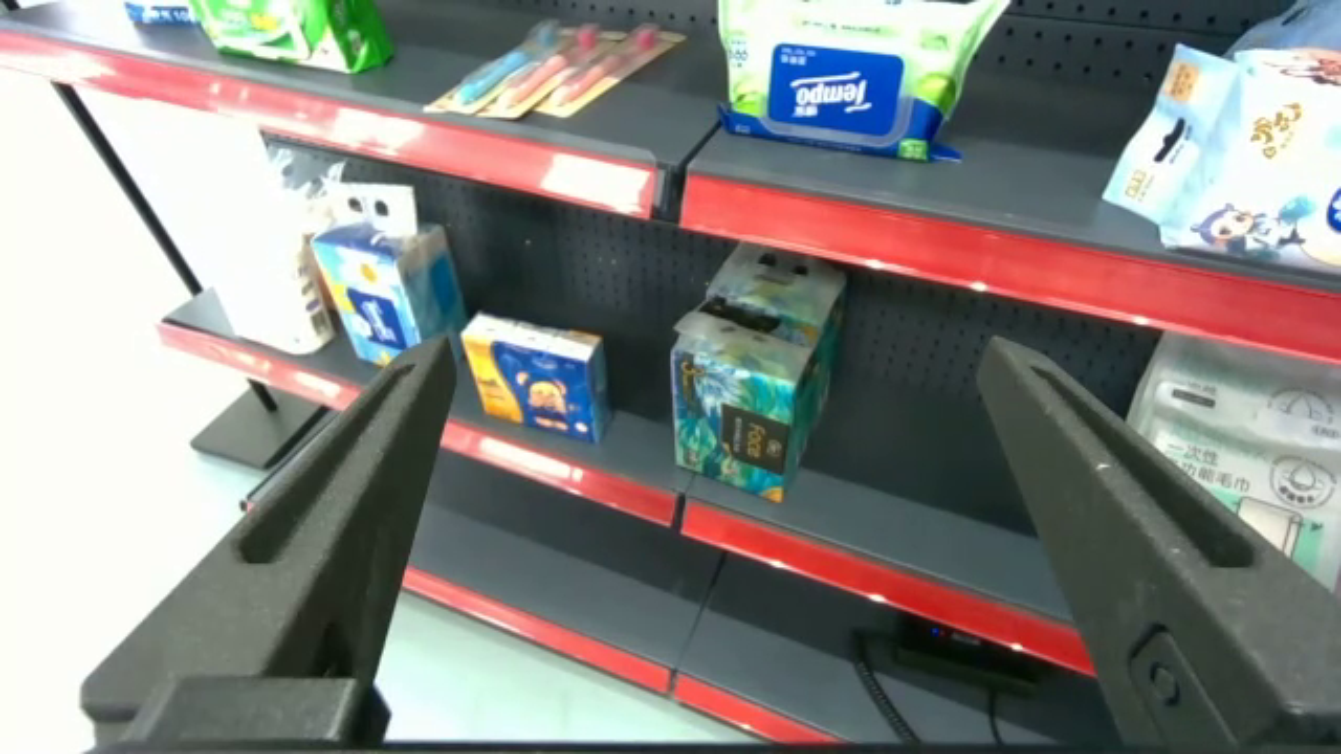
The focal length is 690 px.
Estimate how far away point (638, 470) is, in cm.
78.2
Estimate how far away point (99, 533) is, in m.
1.18
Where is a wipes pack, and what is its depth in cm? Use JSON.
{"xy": [845, 65], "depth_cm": 48.2}
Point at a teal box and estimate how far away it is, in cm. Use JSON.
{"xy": [388, 273], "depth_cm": 76.5}
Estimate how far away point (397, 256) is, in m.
0.75
